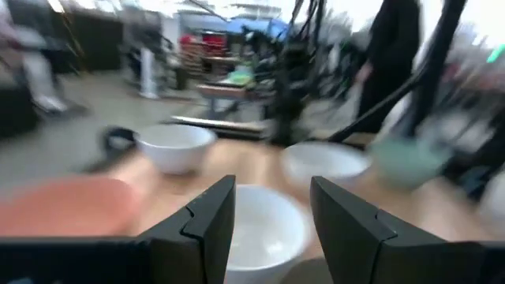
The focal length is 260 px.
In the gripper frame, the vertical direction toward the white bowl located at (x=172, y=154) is down.
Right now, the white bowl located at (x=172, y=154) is 40 cm from the gripper tips.
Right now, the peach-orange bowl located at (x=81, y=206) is 34 cm from the gripper tips.
